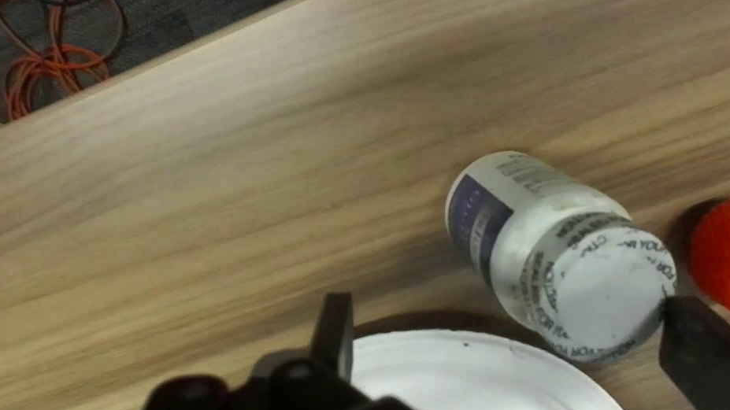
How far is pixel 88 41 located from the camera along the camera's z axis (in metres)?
1.28

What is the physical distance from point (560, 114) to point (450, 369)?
4.59 inches

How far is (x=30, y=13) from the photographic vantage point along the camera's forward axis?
1.27 metres

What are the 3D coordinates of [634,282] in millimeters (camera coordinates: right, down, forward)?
(72, 21, 148)

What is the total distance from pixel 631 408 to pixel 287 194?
7.28 inches

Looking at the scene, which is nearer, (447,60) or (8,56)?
(447,60)

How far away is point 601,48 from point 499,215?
8.3 cm

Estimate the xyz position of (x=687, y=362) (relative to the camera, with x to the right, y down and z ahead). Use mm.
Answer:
(81, 40, 139)

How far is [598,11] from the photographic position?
20.7 cm

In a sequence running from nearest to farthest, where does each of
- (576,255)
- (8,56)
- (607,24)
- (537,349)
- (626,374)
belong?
1. (576,255)
2. (607,24)
3. (537,349)
4. (626,374)
5. (8,56)

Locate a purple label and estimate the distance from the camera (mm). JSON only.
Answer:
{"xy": [477, 223], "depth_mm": 188}

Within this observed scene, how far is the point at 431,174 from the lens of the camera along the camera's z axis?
0.747 feet

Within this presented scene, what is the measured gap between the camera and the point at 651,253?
147 mm

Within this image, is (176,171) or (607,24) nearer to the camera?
(607,24)

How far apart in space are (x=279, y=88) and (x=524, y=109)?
9.3cm

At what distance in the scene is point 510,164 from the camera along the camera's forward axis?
20.3 centimetres

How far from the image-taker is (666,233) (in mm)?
230

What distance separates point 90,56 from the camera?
1.28 m
